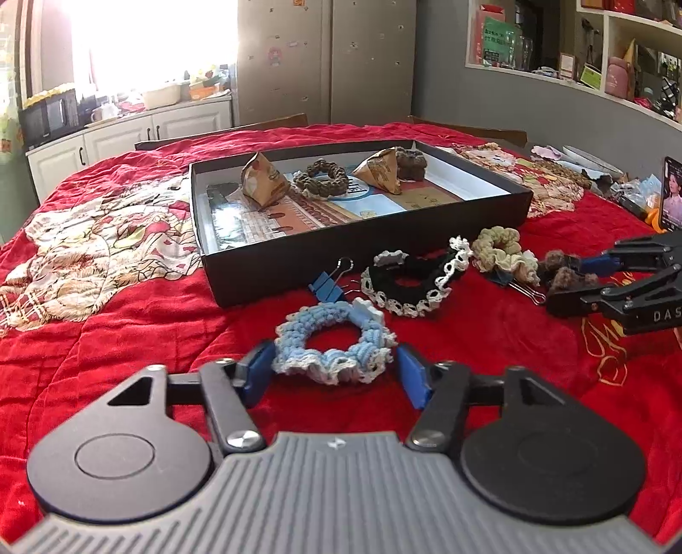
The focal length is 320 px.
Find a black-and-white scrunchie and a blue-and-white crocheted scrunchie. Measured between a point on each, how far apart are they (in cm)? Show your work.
Black-and-white scrunchie: at (406, 301), depth ≈ 19.3 cm
Blue-and-white crocheted scrunchie: at (365, 360), depth ≈ 14.5 cm
Difference across the image ≈ 3.7 cm
Depth difference = 19.3 - 14.5 = 4.8 cm
Distance = √(difference across the image² + depth difference²) = √(3.7² + 4.8²) = 6.1 cm
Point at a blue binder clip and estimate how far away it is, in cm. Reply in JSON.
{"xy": [325, 289], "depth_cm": 20.6}
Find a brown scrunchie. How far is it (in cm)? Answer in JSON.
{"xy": [335, 187], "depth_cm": 31.6}
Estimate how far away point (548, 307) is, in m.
0.19
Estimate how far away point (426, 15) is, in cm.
125.7
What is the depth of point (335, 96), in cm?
138.5
